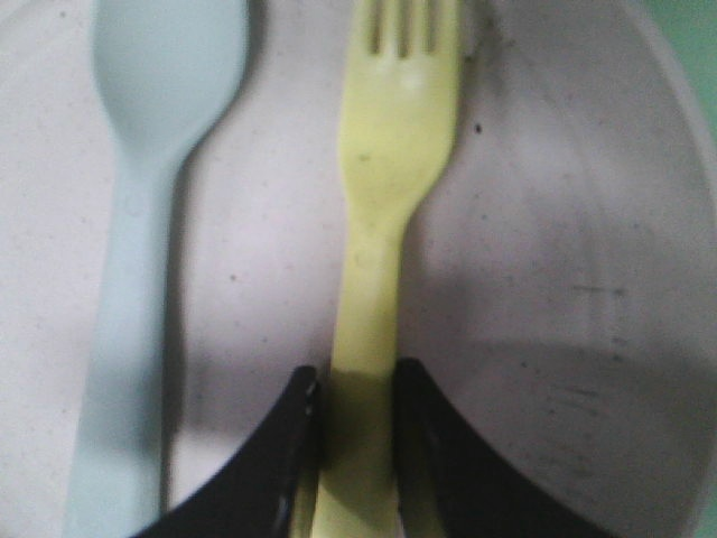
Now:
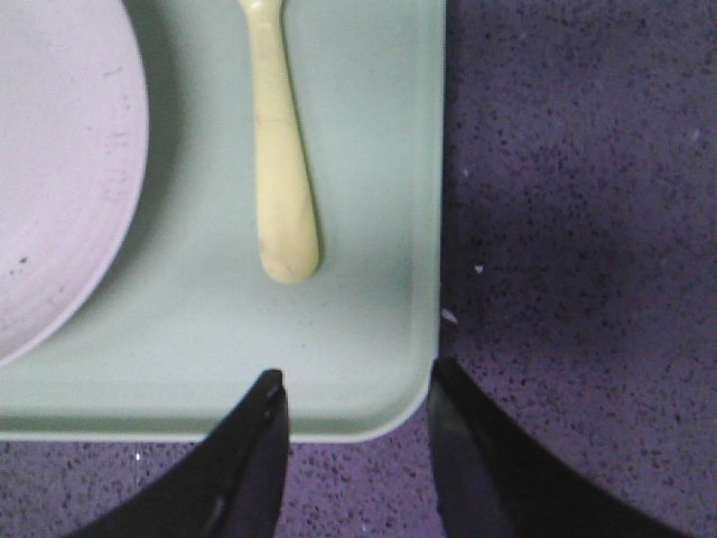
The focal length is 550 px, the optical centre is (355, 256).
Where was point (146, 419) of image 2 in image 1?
out of view
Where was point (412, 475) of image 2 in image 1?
out of view
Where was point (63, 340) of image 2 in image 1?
out of view
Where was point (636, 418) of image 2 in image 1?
out of view
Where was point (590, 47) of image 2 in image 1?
out of view
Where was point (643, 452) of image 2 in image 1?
out of view
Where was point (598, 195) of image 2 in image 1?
out of view
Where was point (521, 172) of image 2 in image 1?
out of view
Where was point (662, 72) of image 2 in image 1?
out of view
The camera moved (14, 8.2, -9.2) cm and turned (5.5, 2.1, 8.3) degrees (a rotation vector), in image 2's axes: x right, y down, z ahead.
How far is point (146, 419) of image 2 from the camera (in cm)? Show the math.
Same point in image 1: out of view, so can't triangulate
Depth by eye ~ 21.2 cm
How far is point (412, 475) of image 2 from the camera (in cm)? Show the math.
Same point in image 1: out of view, so can't triangulate
Depth by eye ~ 22.0 cm
